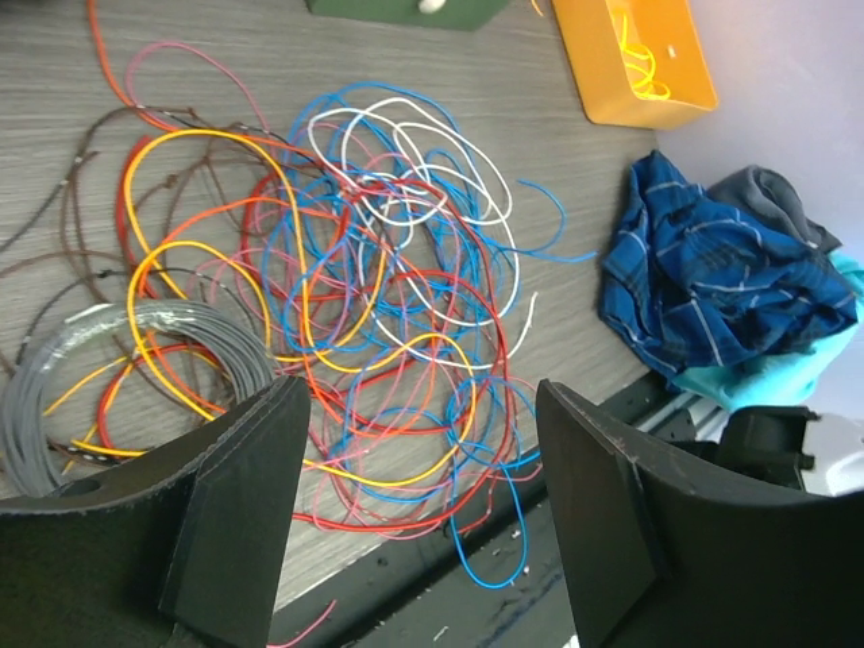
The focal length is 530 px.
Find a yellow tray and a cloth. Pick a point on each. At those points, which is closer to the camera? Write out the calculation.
Yellow tray: pixel (662, 26), depth ≈ 67.9 cm
Cloth: pixel (706, 289), depth ≈ 52.8 cm
Comparison: 52.8 < 67.9
Closer: cloth
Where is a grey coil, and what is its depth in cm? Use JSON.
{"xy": [31, 469], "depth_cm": 22.4}
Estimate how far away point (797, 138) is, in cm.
61.9
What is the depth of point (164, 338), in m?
0.28
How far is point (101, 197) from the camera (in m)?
0.27
